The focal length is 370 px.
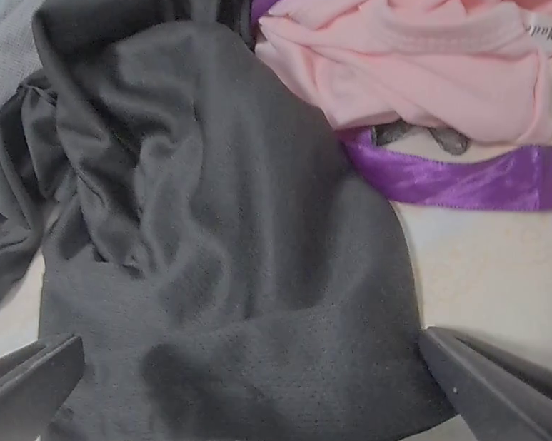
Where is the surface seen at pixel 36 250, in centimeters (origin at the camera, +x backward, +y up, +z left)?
(-19.9, -2.3, 14.4)

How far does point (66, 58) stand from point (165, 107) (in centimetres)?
6.4

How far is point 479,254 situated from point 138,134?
0.494 ft

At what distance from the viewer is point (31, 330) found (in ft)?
0.553

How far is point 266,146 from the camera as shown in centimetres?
11.7

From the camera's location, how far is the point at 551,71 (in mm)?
107

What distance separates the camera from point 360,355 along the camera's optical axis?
0.304 ft

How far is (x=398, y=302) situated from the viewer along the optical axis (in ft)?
0.332

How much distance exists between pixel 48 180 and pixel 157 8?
11.7cm

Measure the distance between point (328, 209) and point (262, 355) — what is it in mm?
50

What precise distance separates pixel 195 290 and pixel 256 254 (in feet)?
0.085

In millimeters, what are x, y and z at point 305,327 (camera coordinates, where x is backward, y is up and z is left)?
(-100, -29, -8)

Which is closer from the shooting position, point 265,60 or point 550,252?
point 550,252

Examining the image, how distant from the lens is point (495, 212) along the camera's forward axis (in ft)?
0.347

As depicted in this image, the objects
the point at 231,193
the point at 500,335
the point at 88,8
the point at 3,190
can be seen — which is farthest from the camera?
the point at 3,190

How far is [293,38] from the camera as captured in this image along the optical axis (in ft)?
0.485

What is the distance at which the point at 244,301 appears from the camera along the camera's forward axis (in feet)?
0.368

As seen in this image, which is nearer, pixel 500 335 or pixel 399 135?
pixel 500 335

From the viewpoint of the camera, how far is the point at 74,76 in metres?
0.159

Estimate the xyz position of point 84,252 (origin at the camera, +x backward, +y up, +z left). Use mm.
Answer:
(-158, -17, 87)

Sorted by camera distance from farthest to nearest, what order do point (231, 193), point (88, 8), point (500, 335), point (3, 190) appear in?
point (3, 190), point (88, 8), point (231, 193), point (500, 335)

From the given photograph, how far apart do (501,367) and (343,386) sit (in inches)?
1.43
